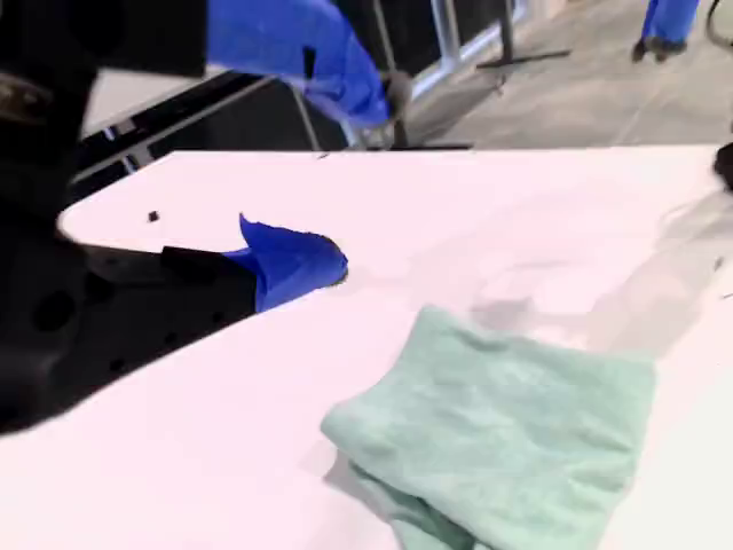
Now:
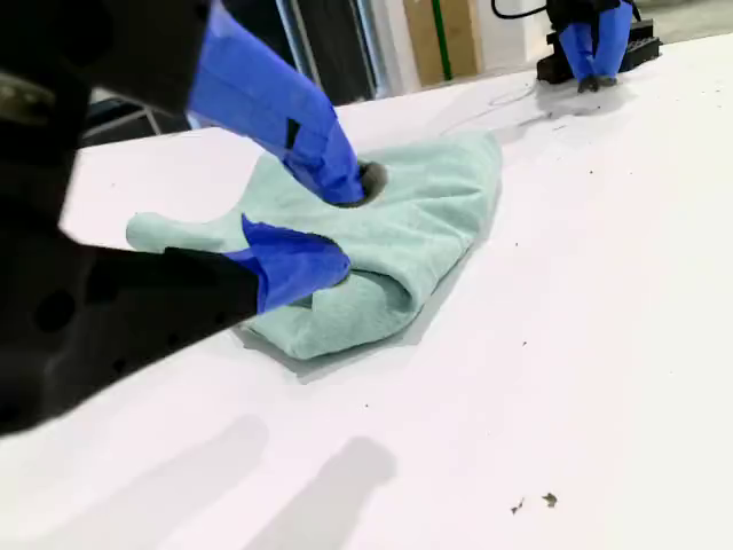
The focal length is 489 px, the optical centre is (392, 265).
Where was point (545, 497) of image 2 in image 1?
out of view
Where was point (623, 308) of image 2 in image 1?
out of view
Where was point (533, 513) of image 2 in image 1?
out of view
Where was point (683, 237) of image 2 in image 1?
out of view
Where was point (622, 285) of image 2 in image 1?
out of view
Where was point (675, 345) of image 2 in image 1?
out of view
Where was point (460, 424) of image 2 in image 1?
out of view
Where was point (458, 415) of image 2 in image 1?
out of view
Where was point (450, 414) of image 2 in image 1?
out of view
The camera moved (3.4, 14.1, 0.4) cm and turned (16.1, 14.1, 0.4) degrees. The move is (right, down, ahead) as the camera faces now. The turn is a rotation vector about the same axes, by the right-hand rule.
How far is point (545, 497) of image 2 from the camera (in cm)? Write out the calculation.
In image 1: out of view, so can't triangulate
Depth by eye ≈ 15.3 cm
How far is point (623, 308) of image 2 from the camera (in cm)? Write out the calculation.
In image 1: out of view, so can't triangulate
Depth by eye ≈ 22.3 cm
